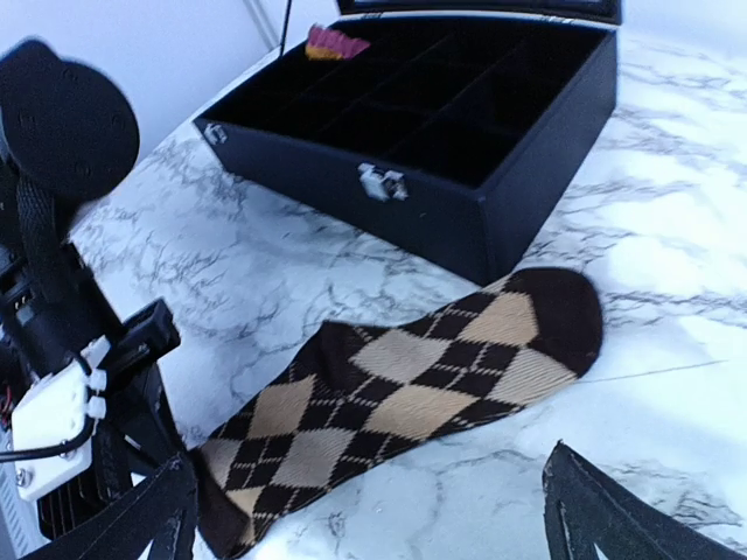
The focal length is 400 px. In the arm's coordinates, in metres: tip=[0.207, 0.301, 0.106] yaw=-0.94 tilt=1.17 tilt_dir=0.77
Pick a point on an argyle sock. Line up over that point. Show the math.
Argyle sock: pixel (364, 393)
Where the gripper would land: (433, 514)
Gap right in the picture ~ -0.030 m
Gap up in the picture ~ 0.066 m
Picture right, in the arm's axes = (cos(yaw), sin(yaw)) = (cos(-0.94), sin(-0.94)) = (0.590, -0.808)
Picture up, in the arm's axes = (-sin(yaw), cos(yaw)) = (0.808, 0.590)
Move = gap right * picture right + gap up * picture up = -0.030 * (0.590, -0.808) + 0.066 * (0.808, 0.590) = (0.036, 0.063) m
New position = tip + move = (0.207, 0.301) + (0.036, 0.063) = (0.243, 0.364) m
Length of the move = sqrt(0.036**2 + 0.063**2) = 0.073 m
Lined up to begin with (within 0.02 m)? 0.073 >= 0.02, so no
